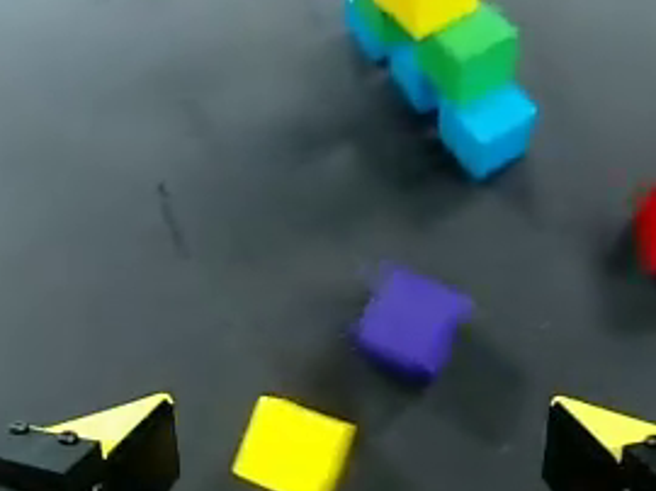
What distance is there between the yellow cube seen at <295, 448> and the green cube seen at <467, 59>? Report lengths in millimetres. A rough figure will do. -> 152mm
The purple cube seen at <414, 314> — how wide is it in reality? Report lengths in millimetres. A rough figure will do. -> 31mm
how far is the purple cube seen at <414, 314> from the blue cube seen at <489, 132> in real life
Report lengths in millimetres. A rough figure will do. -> 79mm
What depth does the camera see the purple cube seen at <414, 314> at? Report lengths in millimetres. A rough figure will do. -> 176mm
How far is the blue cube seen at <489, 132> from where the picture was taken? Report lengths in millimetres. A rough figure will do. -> 199mm
